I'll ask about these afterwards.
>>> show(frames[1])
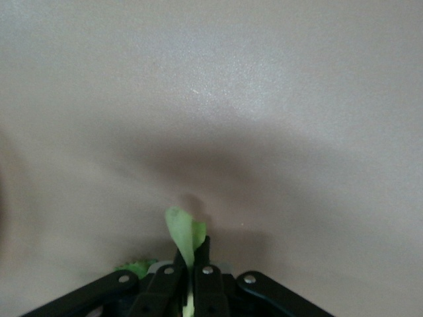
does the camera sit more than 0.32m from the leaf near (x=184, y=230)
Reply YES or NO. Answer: NO.
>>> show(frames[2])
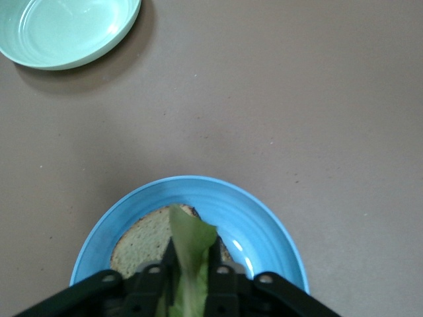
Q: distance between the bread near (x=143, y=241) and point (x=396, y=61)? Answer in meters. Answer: 0.324m.
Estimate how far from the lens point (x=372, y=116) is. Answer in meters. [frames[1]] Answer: 0.149m.
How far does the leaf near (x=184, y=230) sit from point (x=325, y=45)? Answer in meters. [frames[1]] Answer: 0.135m.
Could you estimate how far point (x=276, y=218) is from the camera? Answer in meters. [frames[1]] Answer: 0.161m.
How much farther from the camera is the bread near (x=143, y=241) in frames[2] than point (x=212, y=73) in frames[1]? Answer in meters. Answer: 0.074m.
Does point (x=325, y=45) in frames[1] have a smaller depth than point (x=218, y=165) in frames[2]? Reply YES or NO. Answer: YES.
